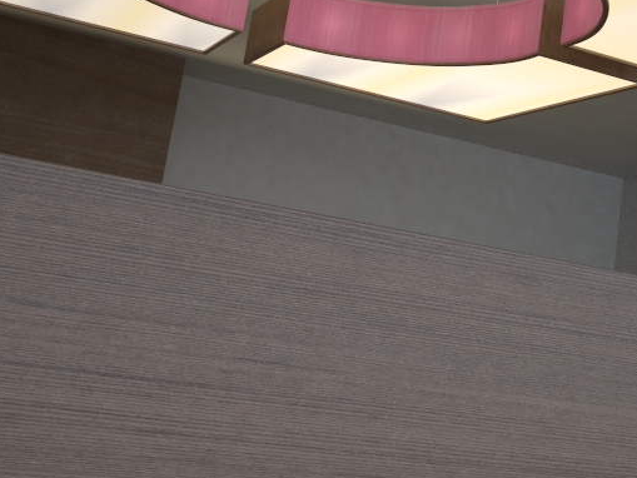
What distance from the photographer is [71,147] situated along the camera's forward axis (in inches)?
273

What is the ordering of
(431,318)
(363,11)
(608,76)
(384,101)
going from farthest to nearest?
(384,101)
(363,11)
(608,76)
(431,318)

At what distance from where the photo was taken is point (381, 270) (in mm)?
1223

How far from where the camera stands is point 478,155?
8528 mm

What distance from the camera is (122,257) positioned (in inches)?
44.2

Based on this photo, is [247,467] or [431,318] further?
[431,318]

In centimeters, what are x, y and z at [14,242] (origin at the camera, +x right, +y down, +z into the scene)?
(-28, 0, 109)

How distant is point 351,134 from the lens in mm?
8141

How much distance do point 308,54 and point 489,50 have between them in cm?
72

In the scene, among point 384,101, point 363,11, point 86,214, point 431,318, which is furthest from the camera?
point 384,101

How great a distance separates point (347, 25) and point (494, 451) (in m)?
2.97

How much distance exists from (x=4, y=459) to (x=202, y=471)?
19cm

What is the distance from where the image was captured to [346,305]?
1.21 meters

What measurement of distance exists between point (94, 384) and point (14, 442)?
0.28 feet

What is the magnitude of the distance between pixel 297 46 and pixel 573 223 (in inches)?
208

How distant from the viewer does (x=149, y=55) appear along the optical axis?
23.3 ft

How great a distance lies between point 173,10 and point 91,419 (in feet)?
9.41

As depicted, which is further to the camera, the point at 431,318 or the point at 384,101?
the point at 384,101

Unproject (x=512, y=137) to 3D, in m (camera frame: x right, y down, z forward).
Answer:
(1.42, -0.74, 8.03)

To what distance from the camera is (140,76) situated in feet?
23.2

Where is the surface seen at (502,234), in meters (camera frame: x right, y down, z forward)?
(1.43, -0.03, 8.58)

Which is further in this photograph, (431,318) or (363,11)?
(363,11)

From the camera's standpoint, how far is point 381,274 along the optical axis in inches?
48.1
